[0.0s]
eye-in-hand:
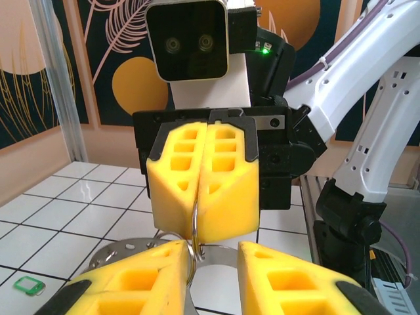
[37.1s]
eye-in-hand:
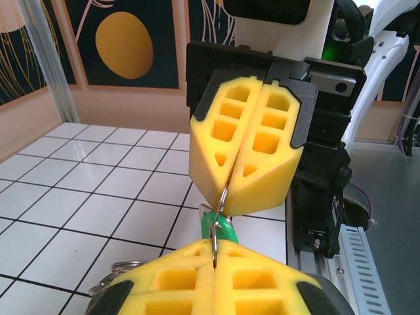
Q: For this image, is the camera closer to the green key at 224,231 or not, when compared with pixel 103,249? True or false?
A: True
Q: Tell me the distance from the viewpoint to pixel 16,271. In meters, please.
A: Approximately 0.399 m
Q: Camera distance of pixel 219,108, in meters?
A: Approximately 0.120 m
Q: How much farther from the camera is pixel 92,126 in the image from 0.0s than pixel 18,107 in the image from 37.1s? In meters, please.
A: 0.114 m
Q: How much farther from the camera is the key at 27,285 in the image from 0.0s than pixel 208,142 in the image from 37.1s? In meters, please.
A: 0.304 m
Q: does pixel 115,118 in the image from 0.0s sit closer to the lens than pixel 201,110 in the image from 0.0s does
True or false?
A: False
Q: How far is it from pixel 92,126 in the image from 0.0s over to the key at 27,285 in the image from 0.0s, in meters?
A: Approximately 0.535 m
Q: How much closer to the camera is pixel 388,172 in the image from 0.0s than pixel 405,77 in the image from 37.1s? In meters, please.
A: 0.253 m
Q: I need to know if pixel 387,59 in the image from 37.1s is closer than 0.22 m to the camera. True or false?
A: False
